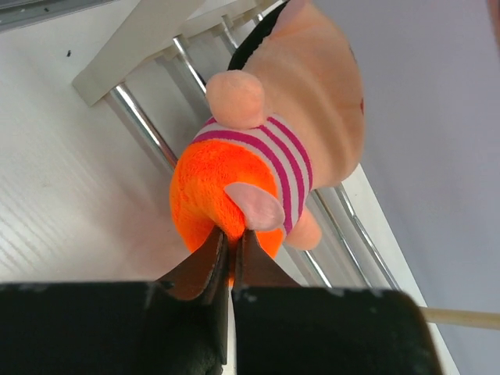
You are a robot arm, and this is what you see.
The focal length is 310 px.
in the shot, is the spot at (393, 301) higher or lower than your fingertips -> lower
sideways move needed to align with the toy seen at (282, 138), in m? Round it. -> right 0.02 metres
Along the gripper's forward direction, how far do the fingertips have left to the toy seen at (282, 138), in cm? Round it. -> about 4 centimetres
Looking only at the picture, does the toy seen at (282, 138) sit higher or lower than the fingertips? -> higher
